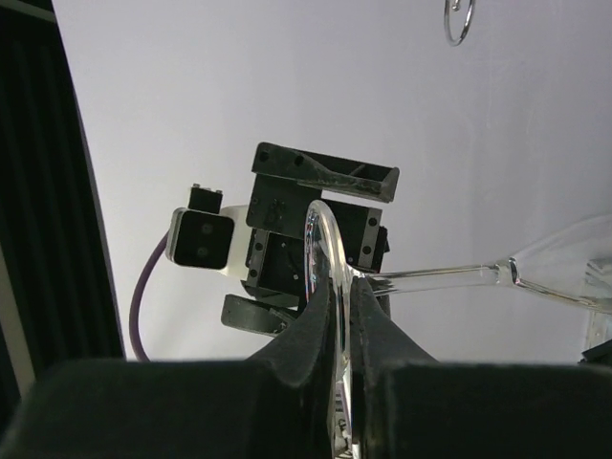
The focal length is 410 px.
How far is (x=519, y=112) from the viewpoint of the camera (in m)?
0.636

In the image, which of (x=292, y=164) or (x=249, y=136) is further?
(x=249, y=136)

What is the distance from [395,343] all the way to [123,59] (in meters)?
0.779

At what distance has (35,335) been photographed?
206.4 centimetres

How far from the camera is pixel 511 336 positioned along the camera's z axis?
0.744 m

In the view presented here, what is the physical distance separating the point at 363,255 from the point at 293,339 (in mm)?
201

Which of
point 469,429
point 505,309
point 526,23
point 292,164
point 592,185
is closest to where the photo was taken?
point 469,429

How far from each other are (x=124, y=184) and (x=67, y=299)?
1.782m

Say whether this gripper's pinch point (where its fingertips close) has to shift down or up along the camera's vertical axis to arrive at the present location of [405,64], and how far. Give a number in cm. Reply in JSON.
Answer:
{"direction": "up", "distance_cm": 28.3}

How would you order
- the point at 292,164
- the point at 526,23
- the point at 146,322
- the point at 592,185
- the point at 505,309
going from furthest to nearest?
the point at 146,322
the point at 505,309
the point at 592,185
the point at 526,23
the point at 292,164

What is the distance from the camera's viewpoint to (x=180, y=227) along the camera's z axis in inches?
12.00

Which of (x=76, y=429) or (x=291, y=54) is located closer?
(x=76, y=429)

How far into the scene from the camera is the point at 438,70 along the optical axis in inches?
25.25

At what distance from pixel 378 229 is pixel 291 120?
46.4 cm

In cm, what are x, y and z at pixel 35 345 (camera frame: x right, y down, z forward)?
(-126.8, 55.0, 206.4)

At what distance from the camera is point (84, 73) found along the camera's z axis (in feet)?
2.436

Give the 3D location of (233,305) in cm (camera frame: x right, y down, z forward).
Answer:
(-4.9, 5.3, 29.1)

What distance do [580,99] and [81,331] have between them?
252.2 cm

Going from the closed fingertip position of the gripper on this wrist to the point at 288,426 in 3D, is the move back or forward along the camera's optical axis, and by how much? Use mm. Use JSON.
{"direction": "back", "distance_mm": 104}

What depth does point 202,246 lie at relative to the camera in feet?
1.022

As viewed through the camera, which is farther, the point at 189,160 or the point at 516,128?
the point at 189,160

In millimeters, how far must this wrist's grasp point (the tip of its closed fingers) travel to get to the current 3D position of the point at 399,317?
661

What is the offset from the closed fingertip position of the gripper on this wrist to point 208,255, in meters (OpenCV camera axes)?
(-0.085, -0.001, 0.165)

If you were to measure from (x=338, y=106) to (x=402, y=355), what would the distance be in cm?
64.9

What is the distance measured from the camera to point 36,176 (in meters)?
2.078

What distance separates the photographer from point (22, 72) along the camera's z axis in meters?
2.004

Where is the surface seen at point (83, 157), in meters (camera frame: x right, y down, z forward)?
(-1.208, -0.394, 2.382)
